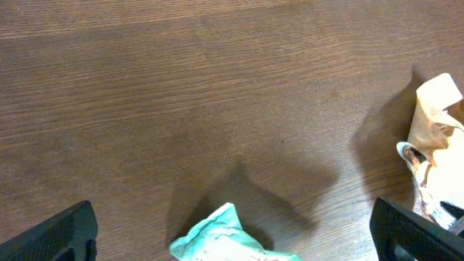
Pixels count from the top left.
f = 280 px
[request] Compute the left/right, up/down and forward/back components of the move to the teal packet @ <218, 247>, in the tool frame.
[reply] The gripper should go 0.015 m to the left, 0.154 m down and 0.109 m forward.
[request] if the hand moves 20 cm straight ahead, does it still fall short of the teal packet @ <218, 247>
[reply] No.
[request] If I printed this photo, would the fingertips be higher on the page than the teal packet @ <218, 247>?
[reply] Yes.
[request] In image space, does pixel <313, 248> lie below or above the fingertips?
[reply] In the frame, pixel <313, 248> is below the fingertips.
